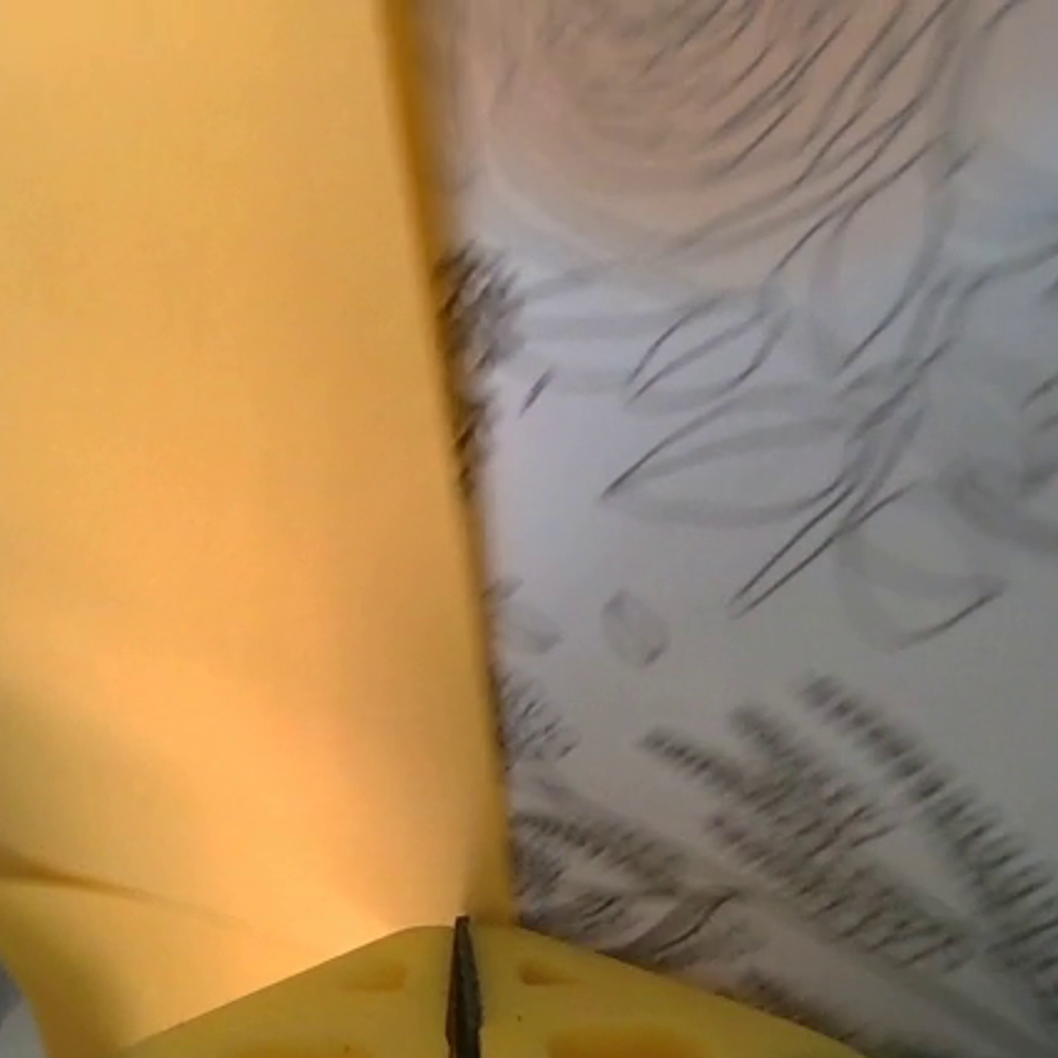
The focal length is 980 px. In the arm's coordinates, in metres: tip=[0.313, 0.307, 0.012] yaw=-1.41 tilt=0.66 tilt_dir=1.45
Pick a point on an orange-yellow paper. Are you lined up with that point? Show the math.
Orange-yellow paper: at (110, 237)
Where the gripper would land if it went straight down: (471, 961)
Error right in the image ≈ -0.038 m
Error up in the image ≈ 0.068 m
Image right, in the arm's axes = (cos(yaw), sin(yaw)) = (cos(-1.41), sin(-1.41)) = (0.160, -0.987)
Image up, in the arm's axes = (-sin(yaw), cos(yaw)) = (0.987, 0.160)
Move = error right · image right + error up · image up = -0.038 · (0.160, -0.987) + 0.068 · (0.987, 0.160) = (0.061, 0.048) m
New position = tip + move = (0.313, 0.307) + (0.061, 0.048) = (0.374, 0.355) m
Length of the move = √(0.061² + 0.048²) = 0.078 m
Lined up (within 0.02 m)? 0.078 ≥ 0.02, so no
